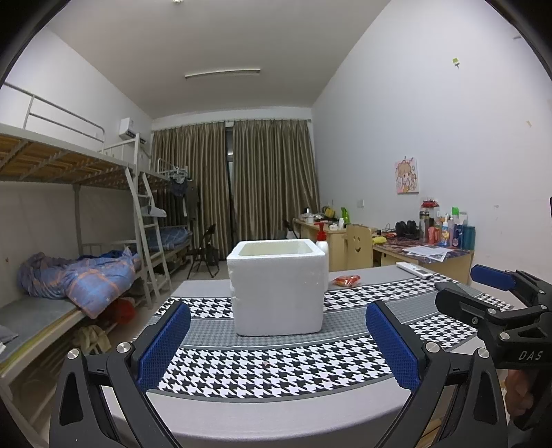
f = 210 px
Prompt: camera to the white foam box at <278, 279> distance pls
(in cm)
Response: About 36.3 cm.

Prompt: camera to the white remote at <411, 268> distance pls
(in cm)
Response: About 67.7 cm.

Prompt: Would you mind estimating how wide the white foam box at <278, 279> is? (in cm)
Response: About 17.0 cm.

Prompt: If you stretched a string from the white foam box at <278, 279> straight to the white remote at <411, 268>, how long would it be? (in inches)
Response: About 23.1 in.

